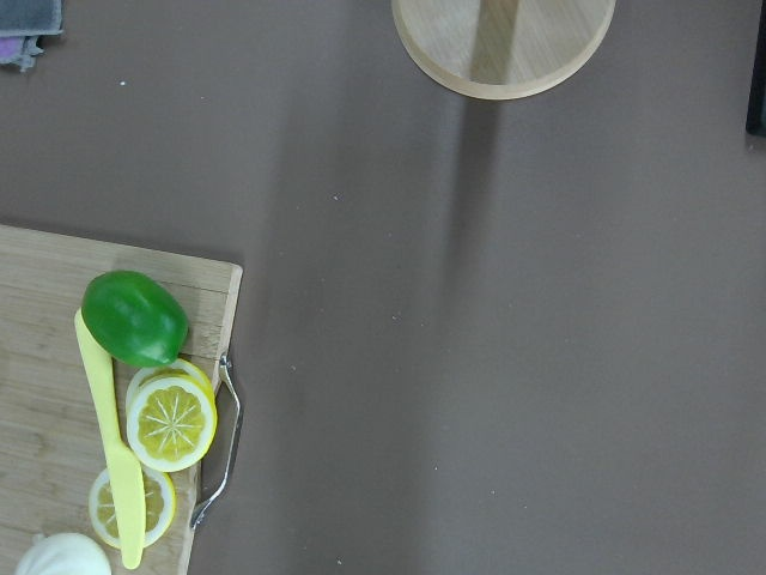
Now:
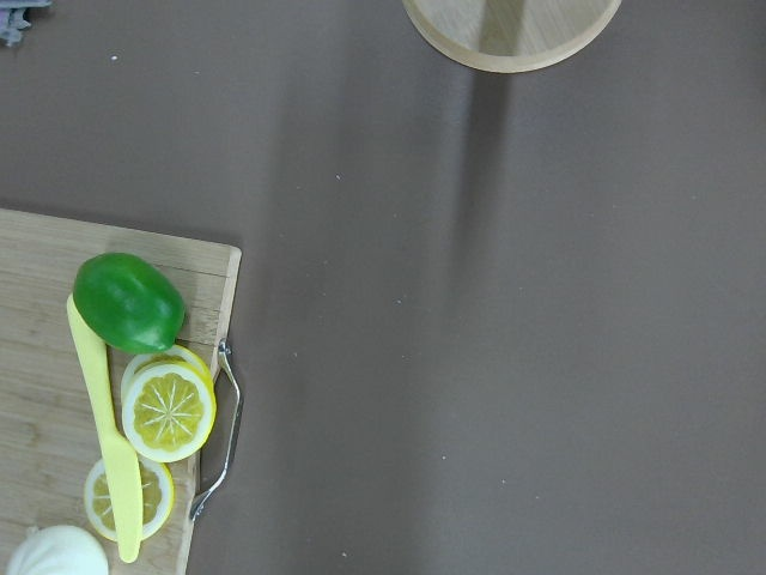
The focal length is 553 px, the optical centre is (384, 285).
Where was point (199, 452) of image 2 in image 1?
[200, 462]
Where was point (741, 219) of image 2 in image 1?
[720, 240]
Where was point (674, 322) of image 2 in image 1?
[657, 339]
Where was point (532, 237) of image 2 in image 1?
[520, 257]
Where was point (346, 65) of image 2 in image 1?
[344, 92]
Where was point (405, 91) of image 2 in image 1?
[400, 117]
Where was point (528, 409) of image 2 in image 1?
[517, 421]
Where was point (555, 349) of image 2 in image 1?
[543, 364]
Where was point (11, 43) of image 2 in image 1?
[24, 69]
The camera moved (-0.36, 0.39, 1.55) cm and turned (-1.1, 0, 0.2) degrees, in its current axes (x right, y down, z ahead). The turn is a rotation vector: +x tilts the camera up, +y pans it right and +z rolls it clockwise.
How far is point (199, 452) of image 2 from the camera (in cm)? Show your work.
Match in image 1: (200, 462)
Lens distortion: small
Corrected for the turn = (200, 462) rotated by (1.1, 0, -0.2) degrees = (202, 451)
Parallax in x = 202 − 199 = 3 px, too small to triangulate
Estimated depth ≈ 35.9 cm
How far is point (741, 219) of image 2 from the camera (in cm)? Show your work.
Match in image 1: (720, 240)
Lens distortion: small
Corrected for the turn = (720, 240) rotated by (1.1, 0, -0.2) degrees = (720, 228)
Parallax in x = 720 − 741 = -21 px
Pixels from centre = 720 − 384 = 336 px
Depth = (focal length × move right − pixels from centre × move ahead) / parallax = (553 × (-0.36) − 336 × 1.55) / (-21) = (-199.08 − 520.8) / (-21) = -719.88 / (-21) = 34.3 cm
